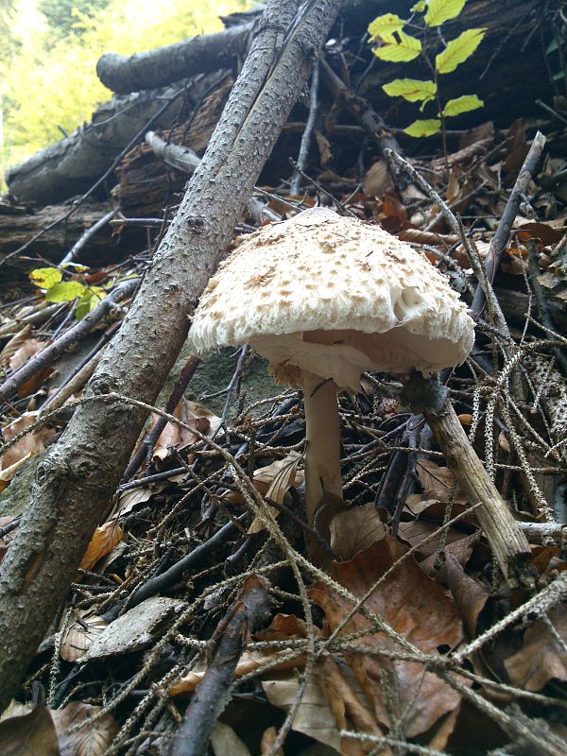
Operator: Checking: how far is the broken wood piece at x=471, y=476 from my camera right now? Tell me briefly.
Robot: Close to 9.8 inches.
Operator: Compute the depth of the dry beech leaf at x=405, y=619 in camera coordinates. Tell me briefly.
Robot: That's 9.1 inches.
Operator: Depth to point x=356, y=535, please. Tell me briefly.
Robot: 11.0 inches.
